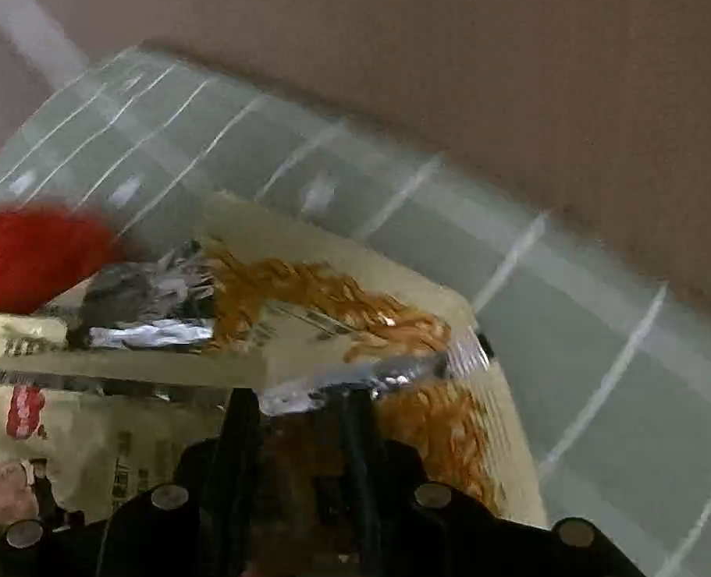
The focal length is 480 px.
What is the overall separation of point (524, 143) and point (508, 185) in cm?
2.2

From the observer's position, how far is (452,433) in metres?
0.107

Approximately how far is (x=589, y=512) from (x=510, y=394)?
3.9 centimetres

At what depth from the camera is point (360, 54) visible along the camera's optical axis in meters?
0.146

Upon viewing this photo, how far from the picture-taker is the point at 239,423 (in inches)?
3.89

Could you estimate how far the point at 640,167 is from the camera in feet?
0.324

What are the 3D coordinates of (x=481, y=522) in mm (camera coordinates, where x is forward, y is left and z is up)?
(72, -22, -39)

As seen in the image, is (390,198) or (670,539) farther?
(390,198)

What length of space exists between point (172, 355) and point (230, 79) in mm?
172

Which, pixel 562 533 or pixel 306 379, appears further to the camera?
pixel 306 379

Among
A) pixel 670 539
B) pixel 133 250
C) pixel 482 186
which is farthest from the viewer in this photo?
pixel 133 250

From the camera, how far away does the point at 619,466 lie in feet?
0.345

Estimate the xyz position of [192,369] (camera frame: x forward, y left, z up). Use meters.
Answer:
(0.117, 0.042, -0.021)

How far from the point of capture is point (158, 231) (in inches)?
7.29

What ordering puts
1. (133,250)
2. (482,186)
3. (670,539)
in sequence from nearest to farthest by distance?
(670,539) < (482,186) < (133,250)

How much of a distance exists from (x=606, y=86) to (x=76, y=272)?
0.174m

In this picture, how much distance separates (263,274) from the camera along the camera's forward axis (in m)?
0.132

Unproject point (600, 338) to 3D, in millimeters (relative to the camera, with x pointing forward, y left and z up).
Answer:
(123, -70, -14)

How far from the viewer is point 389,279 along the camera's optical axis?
13.4 centimetres

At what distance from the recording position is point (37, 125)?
27.3 cm

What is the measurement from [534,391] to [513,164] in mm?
66

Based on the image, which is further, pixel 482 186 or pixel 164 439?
pixel 482 186

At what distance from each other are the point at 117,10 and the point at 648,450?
386 mm
